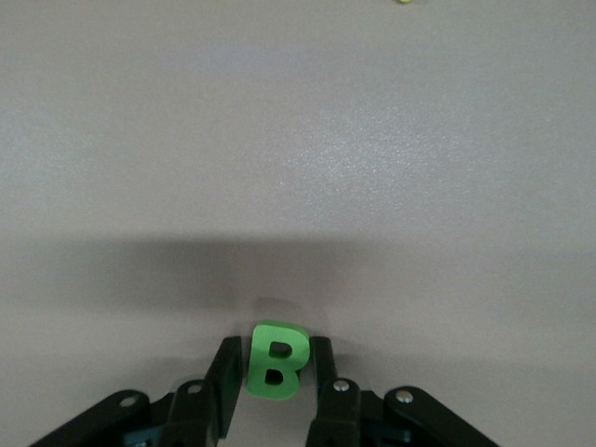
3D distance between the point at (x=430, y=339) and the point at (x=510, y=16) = 5.5 inches
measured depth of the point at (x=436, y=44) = 5.9 inches
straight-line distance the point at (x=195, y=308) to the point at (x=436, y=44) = 5.9 inches
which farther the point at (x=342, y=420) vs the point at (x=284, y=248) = the point at (x=284, y=248)
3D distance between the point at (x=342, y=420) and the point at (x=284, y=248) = 2.9 inches
